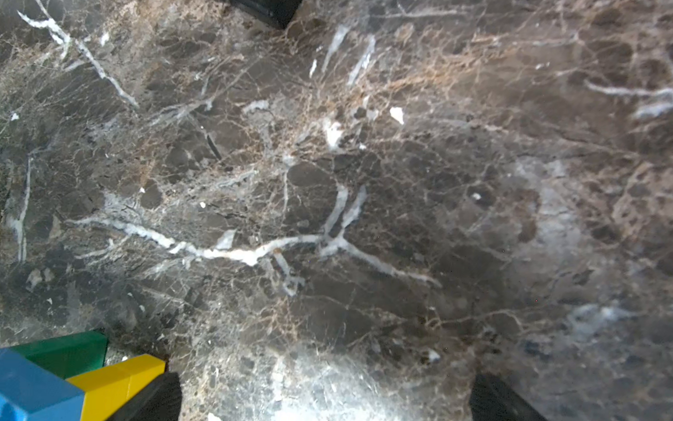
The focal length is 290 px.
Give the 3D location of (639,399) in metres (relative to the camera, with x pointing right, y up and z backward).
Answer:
(0.101, -0.059, -0.102)

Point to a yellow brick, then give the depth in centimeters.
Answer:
(117,384), 13.1 centimeters

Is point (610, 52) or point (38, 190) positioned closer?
point (610, 52)

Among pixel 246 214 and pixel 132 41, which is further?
pixel 132 41

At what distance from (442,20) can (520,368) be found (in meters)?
0.137

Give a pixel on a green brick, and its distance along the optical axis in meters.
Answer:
(67, 351), 0.149 meters

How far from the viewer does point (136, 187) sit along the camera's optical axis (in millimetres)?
176

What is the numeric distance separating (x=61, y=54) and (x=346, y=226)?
25.0cm

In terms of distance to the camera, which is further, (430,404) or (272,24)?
(272,24)

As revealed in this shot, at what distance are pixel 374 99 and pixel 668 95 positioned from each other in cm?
10.4

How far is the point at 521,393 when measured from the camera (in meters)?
0.111

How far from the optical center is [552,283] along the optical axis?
0.113 meters

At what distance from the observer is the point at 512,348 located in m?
0.114

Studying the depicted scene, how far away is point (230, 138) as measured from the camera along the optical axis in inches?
6.33

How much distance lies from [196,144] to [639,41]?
19.9 cm

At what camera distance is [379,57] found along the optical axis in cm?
14.2

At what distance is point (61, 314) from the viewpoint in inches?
7.15

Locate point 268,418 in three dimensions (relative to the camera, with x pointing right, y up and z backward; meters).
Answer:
(-0.032, -0.091, -0.136)

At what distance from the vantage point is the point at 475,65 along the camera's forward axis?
13.0cm
